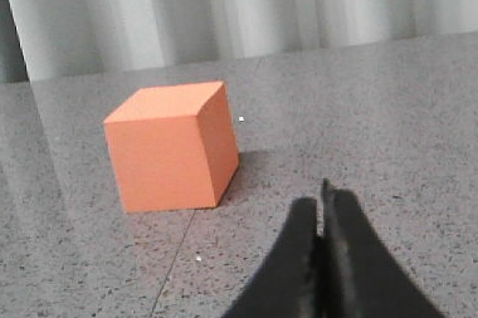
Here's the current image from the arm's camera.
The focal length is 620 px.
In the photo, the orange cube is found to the left of the gripper.
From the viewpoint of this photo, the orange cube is 37.3 centimetres away.
